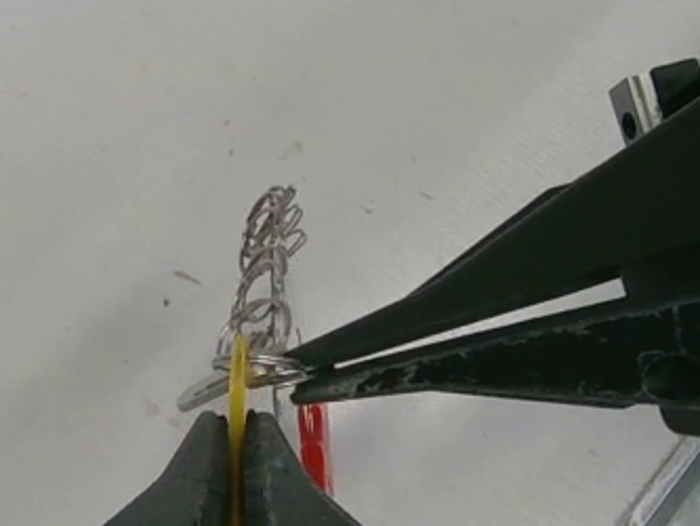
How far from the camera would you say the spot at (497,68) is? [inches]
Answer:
17.9 inches.
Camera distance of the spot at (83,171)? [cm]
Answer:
42.2 centimetres.
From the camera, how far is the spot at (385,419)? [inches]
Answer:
15.7 inches.
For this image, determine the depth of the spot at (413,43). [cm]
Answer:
45.6 centimetres.
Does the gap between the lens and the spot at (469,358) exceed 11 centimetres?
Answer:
Yes.
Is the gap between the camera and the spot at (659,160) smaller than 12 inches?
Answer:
Yes.
